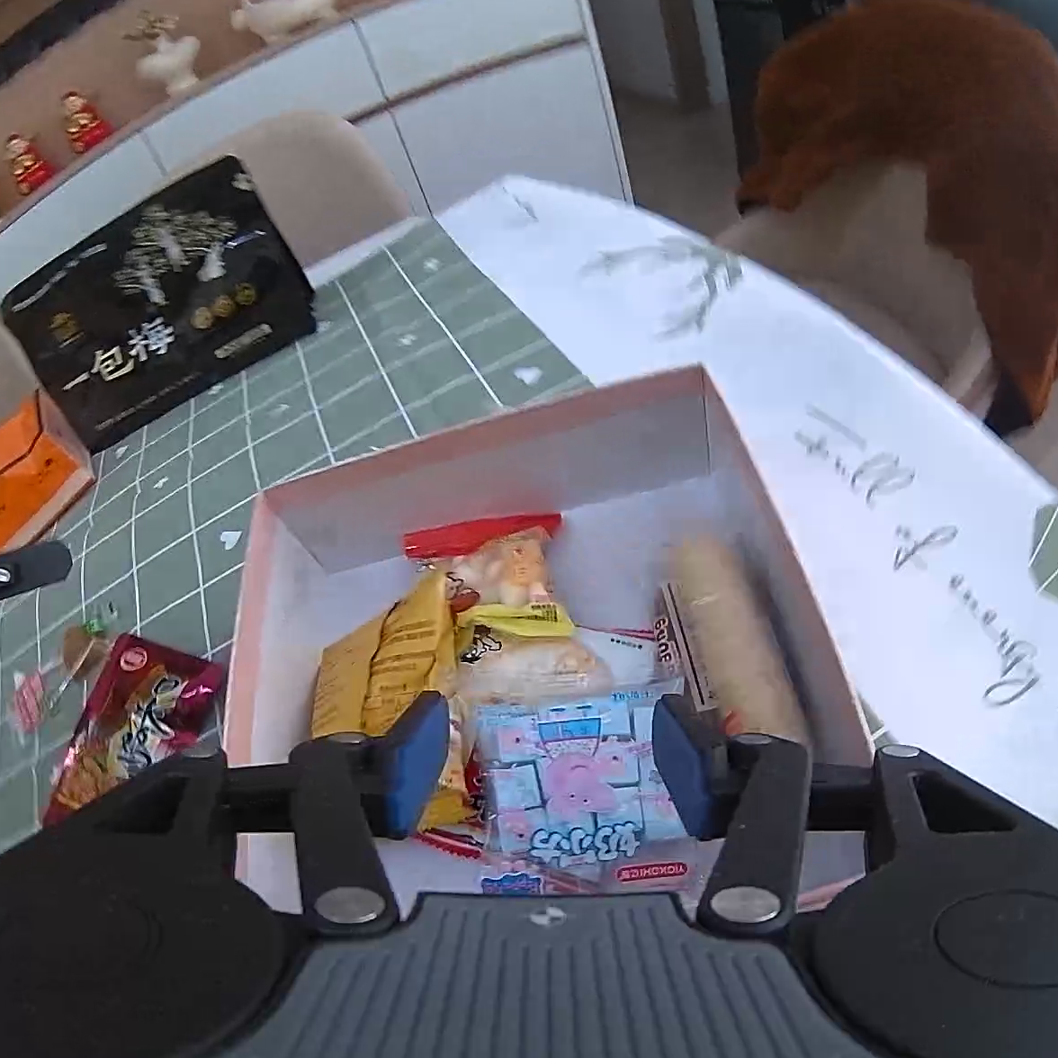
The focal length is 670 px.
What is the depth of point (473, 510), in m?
0.299
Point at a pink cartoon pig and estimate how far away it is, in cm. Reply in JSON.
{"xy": [585, 780], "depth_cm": 20.5}
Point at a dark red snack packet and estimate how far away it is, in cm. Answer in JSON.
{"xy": [135, 726], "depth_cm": 27.6}
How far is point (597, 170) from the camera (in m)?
1.233
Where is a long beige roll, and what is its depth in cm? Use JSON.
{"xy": [729, 636], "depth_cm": 21.6}
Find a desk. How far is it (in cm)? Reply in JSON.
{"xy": [378, 330], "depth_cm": 45.1}
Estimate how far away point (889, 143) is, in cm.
63.1
